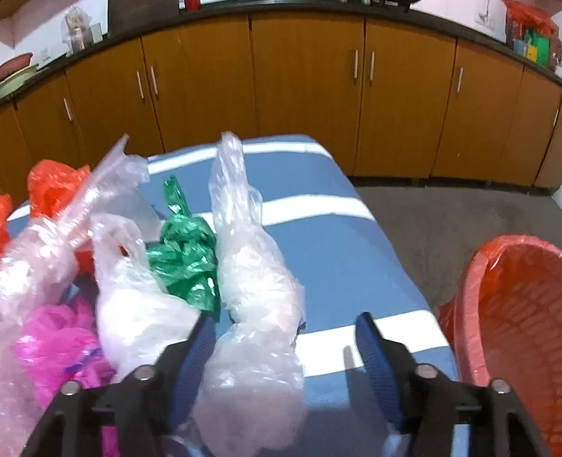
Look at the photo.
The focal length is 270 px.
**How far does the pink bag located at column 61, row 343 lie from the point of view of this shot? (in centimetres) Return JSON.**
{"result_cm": 9.0}

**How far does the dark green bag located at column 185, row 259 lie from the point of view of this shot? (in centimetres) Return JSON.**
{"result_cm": 17.1}

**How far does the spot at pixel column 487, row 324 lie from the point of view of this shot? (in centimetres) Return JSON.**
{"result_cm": 27.0}

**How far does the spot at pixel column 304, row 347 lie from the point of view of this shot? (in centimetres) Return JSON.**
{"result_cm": 14.9}

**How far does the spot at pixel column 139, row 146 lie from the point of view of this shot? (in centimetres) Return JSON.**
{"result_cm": 96.7}

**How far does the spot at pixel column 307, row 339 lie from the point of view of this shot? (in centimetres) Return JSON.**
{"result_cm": 15.3}

